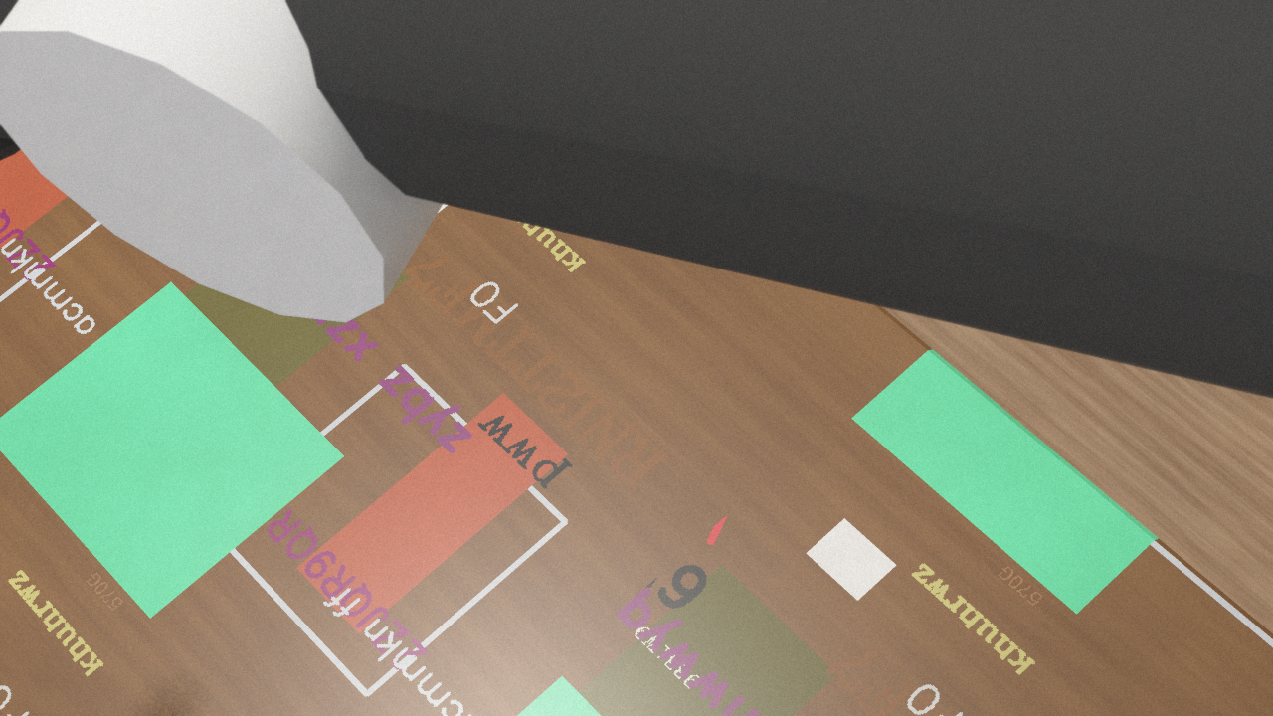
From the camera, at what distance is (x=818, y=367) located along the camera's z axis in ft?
2.469

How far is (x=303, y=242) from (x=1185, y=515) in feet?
3.763

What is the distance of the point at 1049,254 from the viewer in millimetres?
287

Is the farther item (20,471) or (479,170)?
(20,471)

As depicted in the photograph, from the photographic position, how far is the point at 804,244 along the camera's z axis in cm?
31.7

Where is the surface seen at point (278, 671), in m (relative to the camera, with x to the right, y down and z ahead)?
(-0.104, 0.092, 0.725)

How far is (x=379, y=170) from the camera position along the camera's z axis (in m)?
0.380

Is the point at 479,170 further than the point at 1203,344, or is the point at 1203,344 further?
the point at 479,170

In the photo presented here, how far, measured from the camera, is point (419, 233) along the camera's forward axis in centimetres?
40.3

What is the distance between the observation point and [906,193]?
29.7 centimetres

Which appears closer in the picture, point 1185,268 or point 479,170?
point 1185,268

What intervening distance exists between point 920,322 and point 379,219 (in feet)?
3.923

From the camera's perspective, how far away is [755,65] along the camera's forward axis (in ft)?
1.018

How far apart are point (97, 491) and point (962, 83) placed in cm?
52.0

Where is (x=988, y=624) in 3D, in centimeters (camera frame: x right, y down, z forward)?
(10.0, 7.5, 70.5)

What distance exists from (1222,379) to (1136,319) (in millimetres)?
13

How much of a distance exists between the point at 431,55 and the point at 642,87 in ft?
0.137

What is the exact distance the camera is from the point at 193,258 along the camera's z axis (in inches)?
16.66

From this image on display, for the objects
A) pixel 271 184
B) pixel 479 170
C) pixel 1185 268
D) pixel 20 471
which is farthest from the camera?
pixel 20 471

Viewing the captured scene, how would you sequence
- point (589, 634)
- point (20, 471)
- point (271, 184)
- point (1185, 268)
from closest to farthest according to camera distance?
point (1185, 268), point (271, 184), point (589, 634), point (20, 471)

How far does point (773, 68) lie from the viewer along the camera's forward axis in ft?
1.011

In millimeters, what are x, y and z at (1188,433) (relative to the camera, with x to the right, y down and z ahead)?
(333, 45, 1499)

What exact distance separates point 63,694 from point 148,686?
0.026 meters
